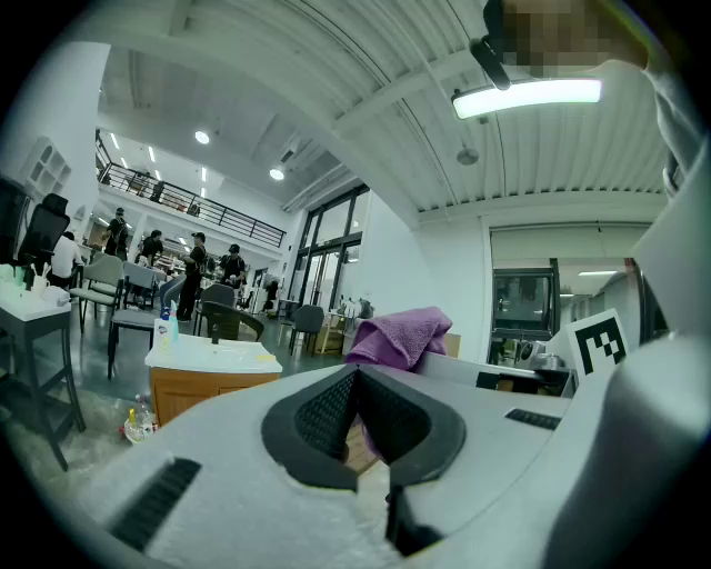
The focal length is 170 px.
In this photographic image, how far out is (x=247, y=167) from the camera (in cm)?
490.8

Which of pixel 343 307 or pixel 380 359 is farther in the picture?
pixel 343 307

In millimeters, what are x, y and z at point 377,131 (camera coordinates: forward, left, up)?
(1422, -232, 1575)

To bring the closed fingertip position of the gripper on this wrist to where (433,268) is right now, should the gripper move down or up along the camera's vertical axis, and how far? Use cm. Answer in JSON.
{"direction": "up", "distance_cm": 24.6}

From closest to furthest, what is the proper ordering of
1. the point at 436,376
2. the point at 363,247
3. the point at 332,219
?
1. the point at 436,376
2. the point at 363,247
3. the point at 332,219

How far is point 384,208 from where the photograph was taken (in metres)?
3.534

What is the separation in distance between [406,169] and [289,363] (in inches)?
120.13

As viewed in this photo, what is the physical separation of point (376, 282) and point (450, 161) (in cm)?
229.1

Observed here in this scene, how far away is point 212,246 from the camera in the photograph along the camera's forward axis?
4.925 meters

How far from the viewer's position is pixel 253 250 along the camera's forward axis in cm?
586.0

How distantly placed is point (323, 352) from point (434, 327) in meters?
2.996

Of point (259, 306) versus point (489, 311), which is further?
point (259, 306)

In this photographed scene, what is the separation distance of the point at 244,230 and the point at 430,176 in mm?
6399

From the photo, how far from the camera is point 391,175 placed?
205.8 centimetres

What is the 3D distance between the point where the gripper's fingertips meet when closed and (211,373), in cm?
82.7

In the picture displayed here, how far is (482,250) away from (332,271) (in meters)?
3.656

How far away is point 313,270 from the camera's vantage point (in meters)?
5.387

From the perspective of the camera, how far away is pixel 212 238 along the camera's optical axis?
483.6 cm

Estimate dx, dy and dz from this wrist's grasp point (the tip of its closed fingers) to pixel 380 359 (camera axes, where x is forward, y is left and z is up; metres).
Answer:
(0.023, -0.013, -0.013)

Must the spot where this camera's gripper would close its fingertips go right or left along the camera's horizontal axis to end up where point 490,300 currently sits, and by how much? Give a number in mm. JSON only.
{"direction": "right", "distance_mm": 1768}

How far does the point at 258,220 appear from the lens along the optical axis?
5931 millimetres

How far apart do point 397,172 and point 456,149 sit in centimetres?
80.1

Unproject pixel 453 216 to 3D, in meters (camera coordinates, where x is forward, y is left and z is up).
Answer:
(2.347, -1.564, 1.024)

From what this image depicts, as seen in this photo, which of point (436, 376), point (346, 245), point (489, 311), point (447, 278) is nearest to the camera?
point (436, 376)

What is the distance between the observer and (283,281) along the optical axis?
585.9 centimetres

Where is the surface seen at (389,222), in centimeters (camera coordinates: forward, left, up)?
(334.7, -71.1, 120.2)

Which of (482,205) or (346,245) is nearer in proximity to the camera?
(482,205)
